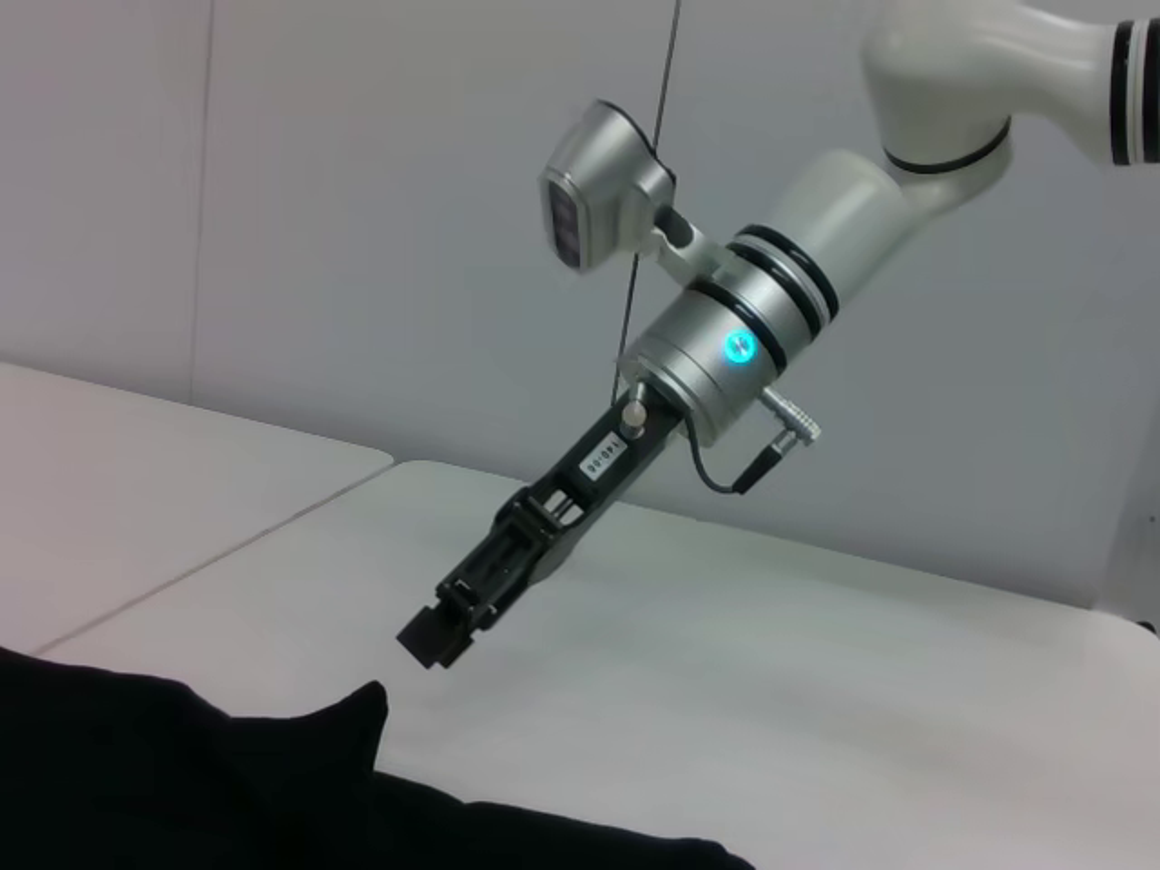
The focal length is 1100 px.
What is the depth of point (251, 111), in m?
0.90
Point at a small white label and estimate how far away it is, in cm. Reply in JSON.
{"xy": [609, 448], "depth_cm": 47.0}
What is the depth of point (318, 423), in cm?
95.1
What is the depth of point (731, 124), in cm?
82.3
